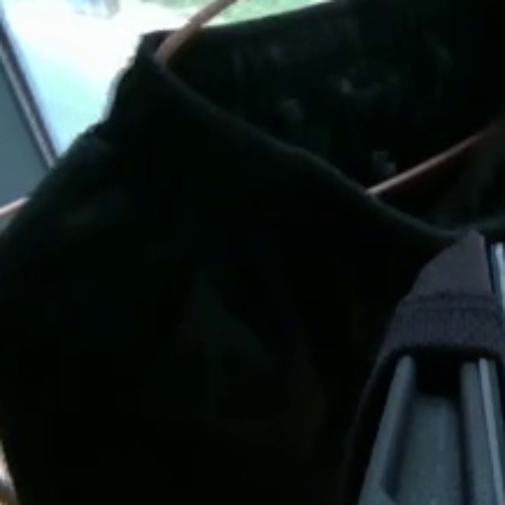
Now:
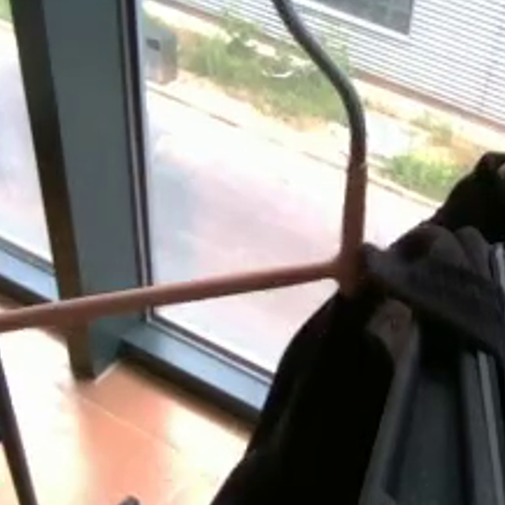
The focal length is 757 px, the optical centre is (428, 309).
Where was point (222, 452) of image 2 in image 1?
hidden
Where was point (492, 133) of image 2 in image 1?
out of view
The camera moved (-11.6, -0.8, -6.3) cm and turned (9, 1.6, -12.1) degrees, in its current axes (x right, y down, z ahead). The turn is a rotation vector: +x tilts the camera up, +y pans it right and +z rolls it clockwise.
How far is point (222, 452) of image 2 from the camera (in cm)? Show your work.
Same point in image 1: hidden, so can't triangulate
Depth by eye ≈ 135.6 cm
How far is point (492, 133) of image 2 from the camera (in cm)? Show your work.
Same point in image 1: out of view, so can't triangulate
Depth by eye ≈ 98.4 cm
